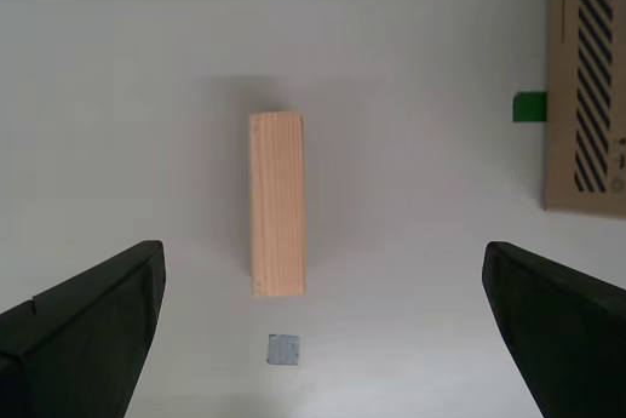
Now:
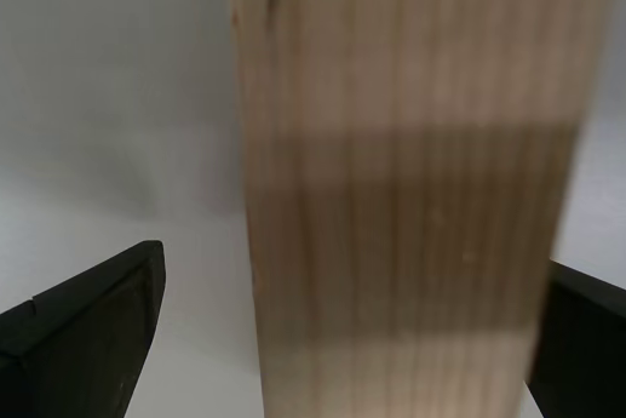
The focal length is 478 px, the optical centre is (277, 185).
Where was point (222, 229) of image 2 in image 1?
[232, 207]
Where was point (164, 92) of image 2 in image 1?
[218, 161]
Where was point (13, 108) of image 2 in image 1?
[173, 164]
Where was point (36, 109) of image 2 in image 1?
[180, 165]
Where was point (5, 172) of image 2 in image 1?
[165, 185]
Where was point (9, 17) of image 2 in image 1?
[178, 138]
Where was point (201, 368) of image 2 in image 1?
[220, 268]
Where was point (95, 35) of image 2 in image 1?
[201, 144]
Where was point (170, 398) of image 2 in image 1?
[206, 284]
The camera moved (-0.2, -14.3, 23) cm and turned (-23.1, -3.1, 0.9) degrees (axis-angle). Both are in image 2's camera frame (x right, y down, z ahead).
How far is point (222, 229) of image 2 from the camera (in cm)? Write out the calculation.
In image 1: (232, 207)
Lens distortion: small
Corrected for the turn = (232, 207) rotated by (23.1, 3.1, -0.9) degrees = (255, 7)
Shift in y = 7 − 229 = -222 px
Pixels from centre = 7 − 185 = -178 px
Depth = (focal length × move down − pixels from centre × move ahead) / shift = (478 × (-14.3) − (-178) × 23) / (-222) = (-6835.4 − (-4094)) / (-222) = -2741.4 / (-222) = 12.3 cm
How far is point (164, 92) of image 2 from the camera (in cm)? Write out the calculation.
In image 1: (218, 161)
Lens distortion: small
Corrected for the turn = (218, 161) rotated by (23.1, 3.1, -0.9) degrees = (237, -46)
Shift in y = -46 − 92 = -138 px
Pixels from centre = -46 − 185 = -231 px
Depth = (focal length × move down − pixels from centre × move ahead) / shift = (478 × (-14.3) − (-231) × 23) / (-138) = (-6835.4 − (-5313)) / (-138) = -1522.4 / (-138) = 11.0 cm
